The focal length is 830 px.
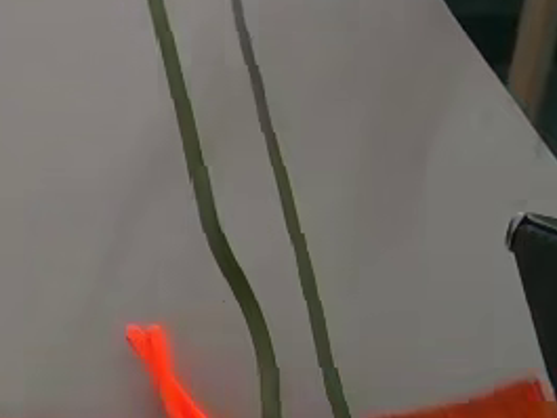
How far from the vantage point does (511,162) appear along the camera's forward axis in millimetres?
393

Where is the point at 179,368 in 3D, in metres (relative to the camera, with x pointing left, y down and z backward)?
(0.039, 0.062, -0.321)

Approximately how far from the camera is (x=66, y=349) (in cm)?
32.7

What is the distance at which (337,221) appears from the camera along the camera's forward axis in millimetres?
369

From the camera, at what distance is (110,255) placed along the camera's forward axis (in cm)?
35.9

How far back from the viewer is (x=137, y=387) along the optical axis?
31.6 cm

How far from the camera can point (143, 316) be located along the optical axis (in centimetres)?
33.6

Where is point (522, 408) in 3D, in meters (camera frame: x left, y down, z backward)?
(-0.080, 0.066, -0.288)

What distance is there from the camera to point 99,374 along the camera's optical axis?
0.320 metres

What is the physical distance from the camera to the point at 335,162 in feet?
1.299

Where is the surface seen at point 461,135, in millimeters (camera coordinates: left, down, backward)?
(-85, -35, -406)

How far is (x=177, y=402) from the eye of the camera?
30.1 centimetres
